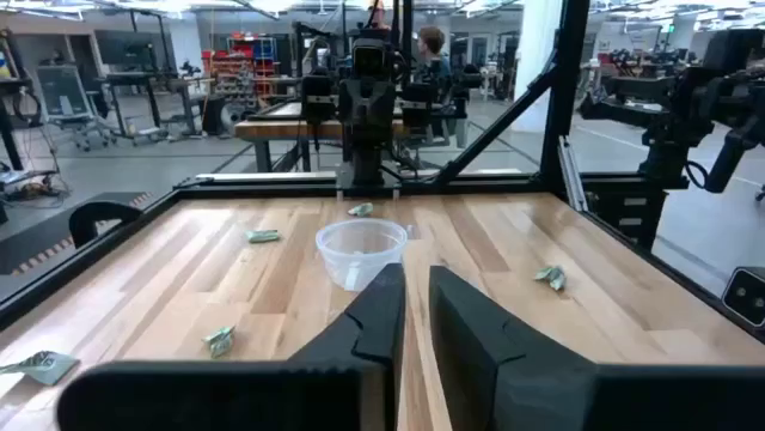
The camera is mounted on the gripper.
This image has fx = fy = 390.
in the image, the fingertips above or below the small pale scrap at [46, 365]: above
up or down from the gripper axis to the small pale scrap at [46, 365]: down
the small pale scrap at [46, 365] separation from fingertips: 38.2 cm
